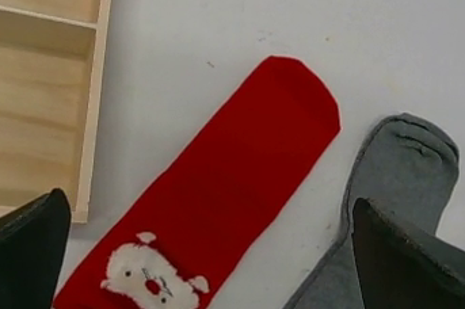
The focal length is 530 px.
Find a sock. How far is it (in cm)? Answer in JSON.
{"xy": [148, 279], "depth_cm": 32.6}
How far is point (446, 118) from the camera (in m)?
0.465
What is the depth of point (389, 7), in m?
0.465
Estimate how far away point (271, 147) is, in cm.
38.1
